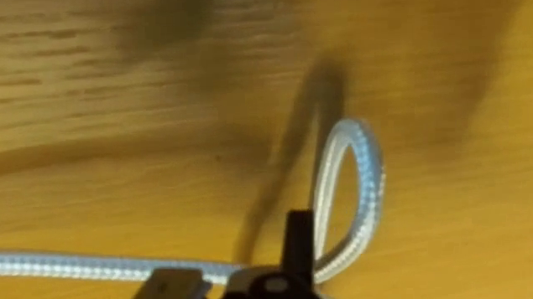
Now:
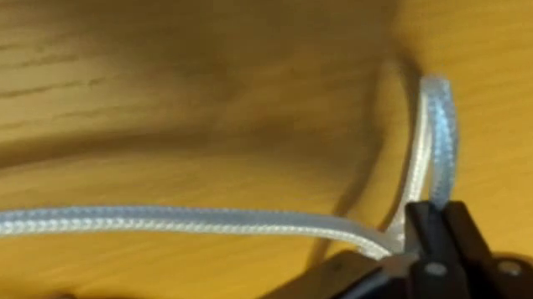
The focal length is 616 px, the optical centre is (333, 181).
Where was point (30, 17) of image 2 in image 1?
out of view
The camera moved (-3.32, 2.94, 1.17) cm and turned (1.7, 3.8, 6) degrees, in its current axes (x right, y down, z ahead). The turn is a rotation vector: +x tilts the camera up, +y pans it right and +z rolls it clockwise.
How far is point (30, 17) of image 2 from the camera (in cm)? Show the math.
Same point in image 1: out of view, so can't triangulate
Depth ≈ 11.7 cm
